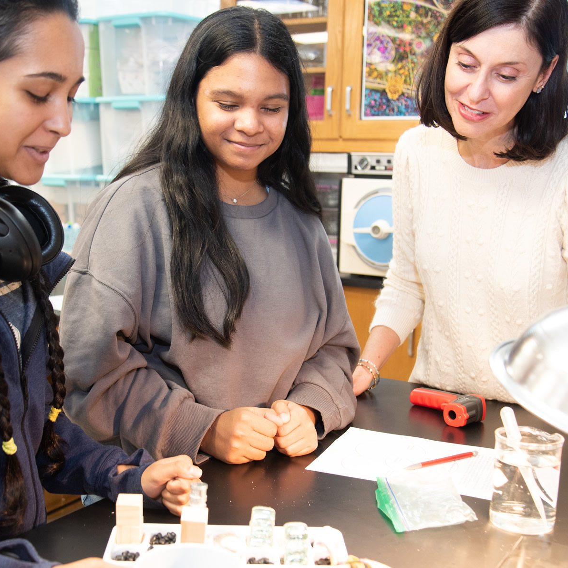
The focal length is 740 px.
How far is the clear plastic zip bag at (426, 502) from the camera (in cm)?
97.1
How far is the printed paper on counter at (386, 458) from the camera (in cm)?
115.1
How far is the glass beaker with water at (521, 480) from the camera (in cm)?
94.5
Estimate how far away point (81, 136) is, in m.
3.131
